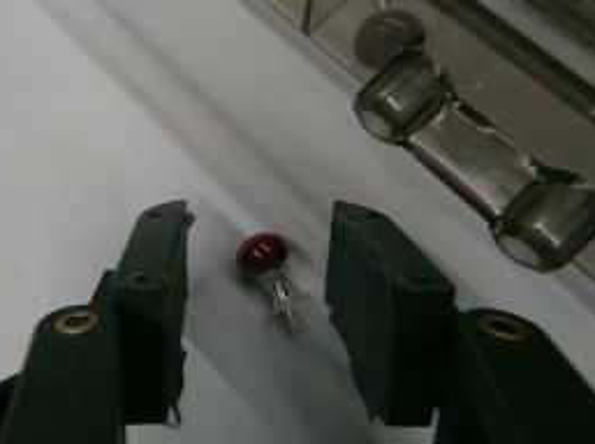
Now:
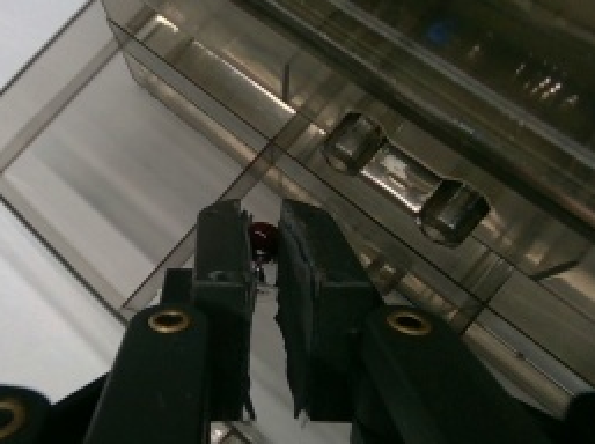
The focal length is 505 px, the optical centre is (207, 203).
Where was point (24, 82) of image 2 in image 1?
out of view
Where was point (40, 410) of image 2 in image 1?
on the gripper
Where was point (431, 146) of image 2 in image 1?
on the gripper
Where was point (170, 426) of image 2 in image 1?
on the gripper
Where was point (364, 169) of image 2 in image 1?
on the gripper
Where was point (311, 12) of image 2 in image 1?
moved
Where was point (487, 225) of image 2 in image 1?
on the gripper
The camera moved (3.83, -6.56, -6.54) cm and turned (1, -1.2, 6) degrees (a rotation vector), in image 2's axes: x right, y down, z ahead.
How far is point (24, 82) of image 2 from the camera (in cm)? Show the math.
In image 1: out of view, so can't triangulate
Estimated depth ≈ 15.7 cm
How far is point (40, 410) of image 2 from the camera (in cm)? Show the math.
In image 1: it moves with the camera, so can't triangulate
Estimated depth ≈ 5.7 cm
